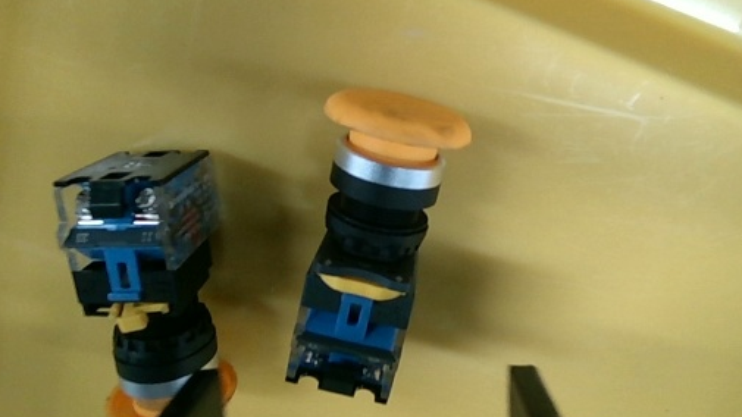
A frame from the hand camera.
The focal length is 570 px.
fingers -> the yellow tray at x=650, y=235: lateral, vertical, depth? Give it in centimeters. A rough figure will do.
9 cm to the right, 4 cm up and 1 cm forward in the hand's frame.
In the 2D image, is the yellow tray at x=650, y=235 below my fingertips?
No.
